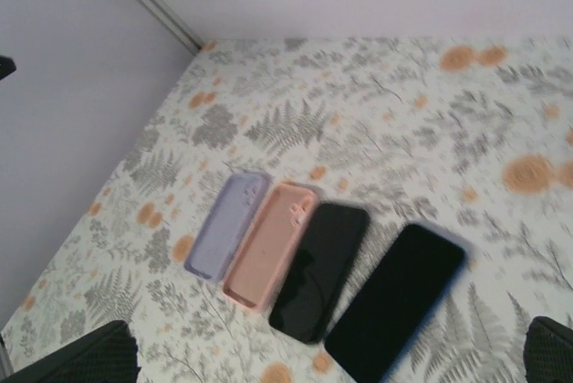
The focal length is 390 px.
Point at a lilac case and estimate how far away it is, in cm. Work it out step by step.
Pixel: (242, 195)
Edges: (199, 276), (253, 172)
Size in the image = √((253 − 199)² + (276 − 172)²) = 117 px
Real size ≈ 15.7 cm
Distance = focal length × real size / size in the image = 390 × 15.7 / 117 = 52.3 cm
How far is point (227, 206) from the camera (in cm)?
54.4
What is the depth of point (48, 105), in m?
0.731
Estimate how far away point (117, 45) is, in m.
0.783
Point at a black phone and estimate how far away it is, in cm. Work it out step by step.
Pixel: (322, 261)
Edges: (292, 336), (345, 206)
Size in the image = √((345 − 292)² + (336 − 206)²) = 140 px
Real size ≈ 14.5 cm
Distance = focal length × real size / size in the image = 390 × 14.5 / 140 = 40.4 cm
